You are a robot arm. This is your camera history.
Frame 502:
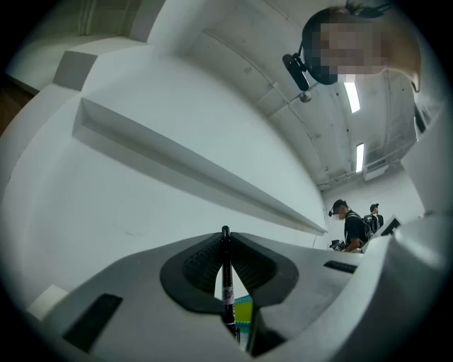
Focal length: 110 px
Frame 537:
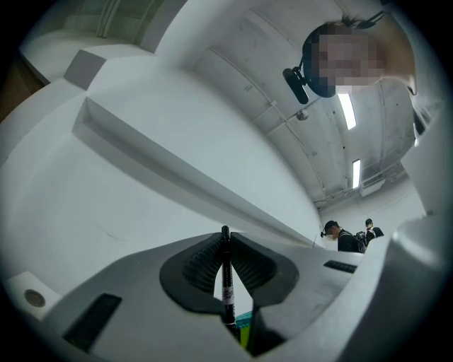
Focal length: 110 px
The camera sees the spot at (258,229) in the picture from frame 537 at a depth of 3 feet.
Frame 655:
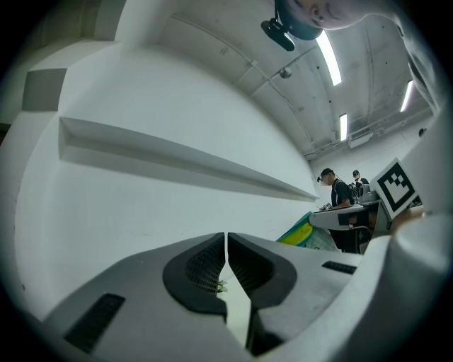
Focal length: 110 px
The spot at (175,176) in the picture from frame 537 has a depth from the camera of 2 feet.
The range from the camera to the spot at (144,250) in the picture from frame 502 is 1 foot.
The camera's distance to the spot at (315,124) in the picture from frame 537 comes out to 5 feet.
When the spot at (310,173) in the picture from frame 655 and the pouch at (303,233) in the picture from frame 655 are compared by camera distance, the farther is the spot at (310,173) in the picture from frame 655.
